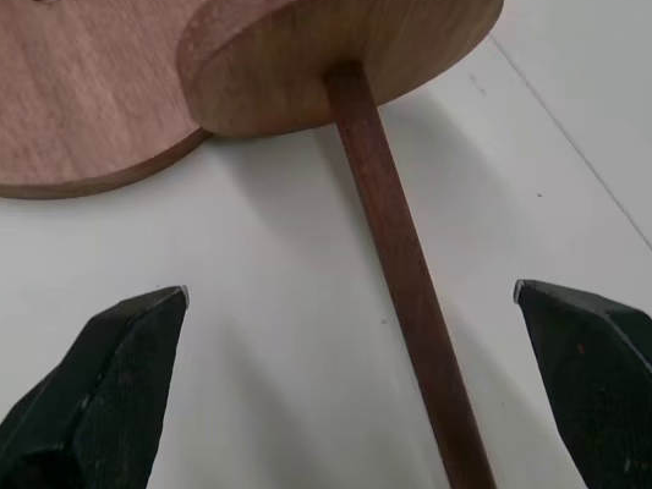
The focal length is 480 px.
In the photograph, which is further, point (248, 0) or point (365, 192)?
point (365, 192)

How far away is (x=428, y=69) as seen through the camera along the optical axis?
0.161 meters

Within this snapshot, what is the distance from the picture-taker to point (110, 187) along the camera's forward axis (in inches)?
6.21

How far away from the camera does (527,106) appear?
0.741 feet

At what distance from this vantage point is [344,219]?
0.598ft

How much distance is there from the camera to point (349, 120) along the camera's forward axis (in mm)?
136

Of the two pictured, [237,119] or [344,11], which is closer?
[344,11]

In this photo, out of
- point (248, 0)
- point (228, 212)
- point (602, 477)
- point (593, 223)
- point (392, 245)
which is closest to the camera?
point (602, 477)

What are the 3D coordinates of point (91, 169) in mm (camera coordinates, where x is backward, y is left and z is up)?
(-149, 74, 24)

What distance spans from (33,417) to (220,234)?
0.112 metres

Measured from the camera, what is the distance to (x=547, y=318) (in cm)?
9.2

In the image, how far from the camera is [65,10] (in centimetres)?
16.2

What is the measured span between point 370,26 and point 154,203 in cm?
9.0

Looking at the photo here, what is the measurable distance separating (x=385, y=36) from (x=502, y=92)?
0.116 m

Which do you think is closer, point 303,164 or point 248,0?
point 248,0

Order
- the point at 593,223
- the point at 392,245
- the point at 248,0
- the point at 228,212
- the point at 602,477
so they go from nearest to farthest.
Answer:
the point at 602,477 < the point at 248,0 < the point at 392,245 < the point at 228,212 < the point at 593,223

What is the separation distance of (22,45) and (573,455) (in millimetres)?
189

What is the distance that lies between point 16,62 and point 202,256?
0.285 feet

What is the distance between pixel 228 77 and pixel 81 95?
0.212ft

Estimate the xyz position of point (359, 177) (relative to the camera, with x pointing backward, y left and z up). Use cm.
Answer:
(-13.7, -0.9, 1.9)

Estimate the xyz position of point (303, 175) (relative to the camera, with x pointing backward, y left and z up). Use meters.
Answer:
(-0.183, 0.008, 0.026)

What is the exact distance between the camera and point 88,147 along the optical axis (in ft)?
0.496

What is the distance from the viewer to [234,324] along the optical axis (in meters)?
0.159
